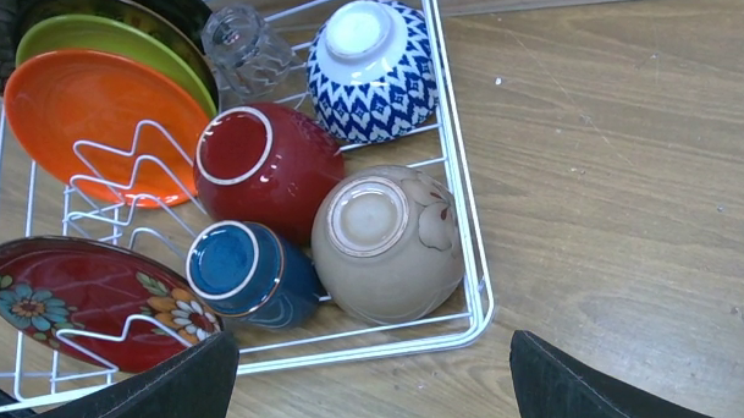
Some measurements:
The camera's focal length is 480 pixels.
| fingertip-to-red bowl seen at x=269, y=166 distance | 212 mm. |
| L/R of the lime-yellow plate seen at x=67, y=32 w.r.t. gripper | Left. |
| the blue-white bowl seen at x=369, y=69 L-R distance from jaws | 7 mm to the left. |
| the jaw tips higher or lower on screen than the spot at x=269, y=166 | Lower. |
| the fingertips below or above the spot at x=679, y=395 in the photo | Above. |
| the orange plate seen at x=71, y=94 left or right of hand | Left. |
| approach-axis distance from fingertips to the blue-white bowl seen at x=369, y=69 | 248 mm. |
